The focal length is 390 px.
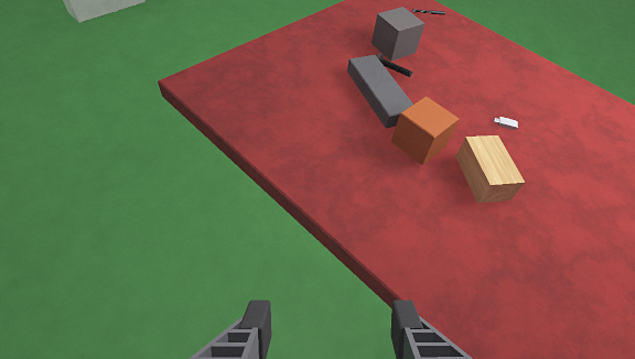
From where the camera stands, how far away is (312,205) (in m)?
0.422

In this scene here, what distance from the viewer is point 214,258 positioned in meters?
1.229

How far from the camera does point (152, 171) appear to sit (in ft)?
4.642

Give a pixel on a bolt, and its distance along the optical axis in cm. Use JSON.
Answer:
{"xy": [394, 66], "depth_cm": 56.7}

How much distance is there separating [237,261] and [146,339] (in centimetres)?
31.4

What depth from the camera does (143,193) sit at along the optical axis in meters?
1.356

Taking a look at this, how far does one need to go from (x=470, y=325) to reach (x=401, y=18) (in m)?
0.440

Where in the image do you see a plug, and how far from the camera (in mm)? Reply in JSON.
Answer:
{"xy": [506, 122], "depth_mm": 518}

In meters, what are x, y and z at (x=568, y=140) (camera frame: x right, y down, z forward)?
(0.346, -0.054, 0.516)

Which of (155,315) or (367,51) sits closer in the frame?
(367,51)

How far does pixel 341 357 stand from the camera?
1076 mm

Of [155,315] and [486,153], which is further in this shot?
[155,315]

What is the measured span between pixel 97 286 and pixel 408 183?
3.480ft

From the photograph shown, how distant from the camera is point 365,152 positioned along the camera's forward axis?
0.474 metres

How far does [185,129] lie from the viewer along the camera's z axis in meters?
1.549

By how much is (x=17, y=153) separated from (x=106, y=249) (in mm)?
547

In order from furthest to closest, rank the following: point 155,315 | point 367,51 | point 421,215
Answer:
point 155,315
point 367,51
point 421,215

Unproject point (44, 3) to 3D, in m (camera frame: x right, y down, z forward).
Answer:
(-1.350, -0.876, 1.991)

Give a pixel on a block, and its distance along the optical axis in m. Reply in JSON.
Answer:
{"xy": [423, 130], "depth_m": 0.435}

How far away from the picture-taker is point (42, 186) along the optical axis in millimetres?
1344
